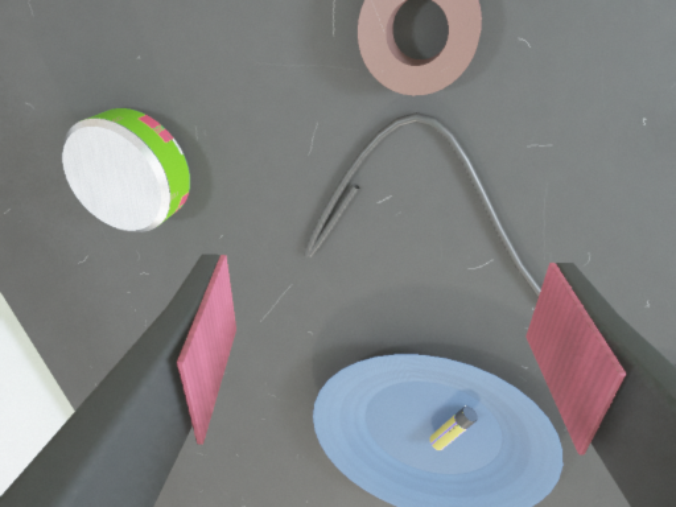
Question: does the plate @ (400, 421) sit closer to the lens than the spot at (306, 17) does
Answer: no

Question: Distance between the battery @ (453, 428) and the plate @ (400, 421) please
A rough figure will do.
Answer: roughly 5cm

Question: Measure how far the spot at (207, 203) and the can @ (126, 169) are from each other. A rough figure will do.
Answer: roughly 6cm

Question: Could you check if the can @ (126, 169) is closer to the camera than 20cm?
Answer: no

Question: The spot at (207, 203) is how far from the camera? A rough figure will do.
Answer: roughly 36cm

